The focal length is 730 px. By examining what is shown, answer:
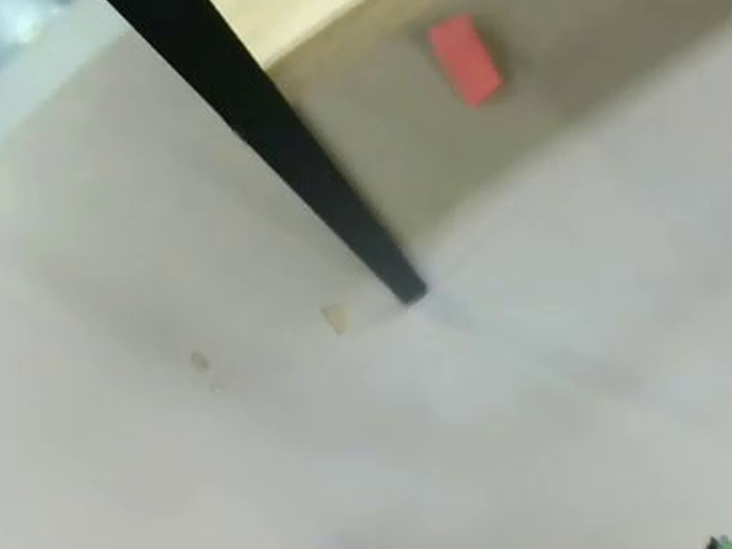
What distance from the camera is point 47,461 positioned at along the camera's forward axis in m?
0.30

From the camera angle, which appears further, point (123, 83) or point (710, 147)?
point (123, 83)

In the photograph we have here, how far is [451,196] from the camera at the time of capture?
29.1 centimetres

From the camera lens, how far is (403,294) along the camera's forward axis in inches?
10.82

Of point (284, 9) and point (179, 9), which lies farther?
point (284, 9)

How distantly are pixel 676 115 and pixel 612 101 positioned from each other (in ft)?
0.09

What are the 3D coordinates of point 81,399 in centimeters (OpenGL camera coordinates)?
(-12.8, -5.3, -30.7)

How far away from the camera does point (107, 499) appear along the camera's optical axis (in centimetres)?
29.3

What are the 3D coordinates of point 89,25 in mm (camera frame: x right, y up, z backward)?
(-654, 593, -1571)

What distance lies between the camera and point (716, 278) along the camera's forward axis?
0.848 ft

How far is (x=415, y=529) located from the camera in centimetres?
26.2

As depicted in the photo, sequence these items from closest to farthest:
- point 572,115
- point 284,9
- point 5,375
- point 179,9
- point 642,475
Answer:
point 179,9 < point 284,9 < point 642,475 < point 572,115 < point 5,375

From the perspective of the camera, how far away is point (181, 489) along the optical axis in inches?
11.26

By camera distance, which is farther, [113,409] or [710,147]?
[113,409]

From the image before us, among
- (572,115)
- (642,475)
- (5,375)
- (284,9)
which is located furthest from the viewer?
(5,375)

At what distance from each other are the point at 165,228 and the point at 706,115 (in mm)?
237

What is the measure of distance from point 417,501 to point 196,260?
5.44 inches

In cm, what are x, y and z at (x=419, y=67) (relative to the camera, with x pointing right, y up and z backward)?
(2.2, 9.1, -30.9)

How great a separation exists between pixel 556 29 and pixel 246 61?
215 millimetres

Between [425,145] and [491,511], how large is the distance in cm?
14.9

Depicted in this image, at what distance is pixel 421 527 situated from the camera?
26.1cm

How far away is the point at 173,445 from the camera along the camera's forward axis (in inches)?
11.48

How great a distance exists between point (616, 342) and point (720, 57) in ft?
0.44
